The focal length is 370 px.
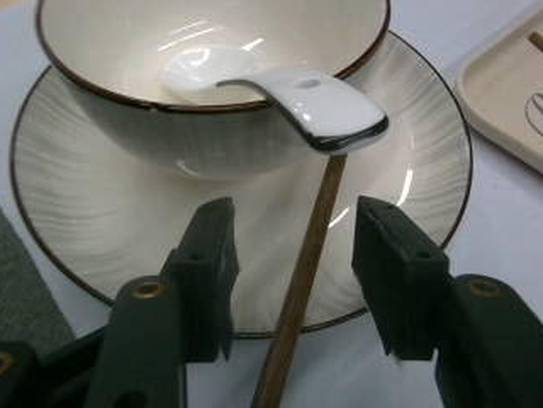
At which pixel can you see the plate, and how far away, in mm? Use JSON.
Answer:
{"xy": [265, 254], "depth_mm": 146}

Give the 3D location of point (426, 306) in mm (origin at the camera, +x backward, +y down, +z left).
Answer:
(-73, 20, -30)

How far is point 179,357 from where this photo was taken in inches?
2.10

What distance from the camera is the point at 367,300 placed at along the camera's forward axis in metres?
0.10

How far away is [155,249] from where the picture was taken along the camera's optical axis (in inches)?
5.61

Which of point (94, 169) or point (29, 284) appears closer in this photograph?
point (94, 169)

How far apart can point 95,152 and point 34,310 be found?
0.84m

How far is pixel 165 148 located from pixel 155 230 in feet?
0.16

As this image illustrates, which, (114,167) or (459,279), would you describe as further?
(114,167)

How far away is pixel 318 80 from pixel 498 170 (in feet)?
0.47

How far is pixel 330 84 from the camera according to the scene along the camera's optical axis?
83 mm

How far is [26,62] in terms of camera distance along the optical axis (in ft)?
0.69

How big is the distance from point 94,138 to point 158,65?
0.04 m

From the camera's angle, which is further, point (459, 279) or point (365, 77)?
point (365, 77)

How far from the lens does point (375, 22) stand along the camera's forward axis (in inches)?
4.84

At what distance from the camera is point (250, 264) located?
5.63 inches

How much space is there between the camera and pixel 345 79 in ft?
0.34

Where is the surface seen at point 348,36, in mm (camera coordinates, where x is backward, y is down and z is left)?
(-141, -64, -29)
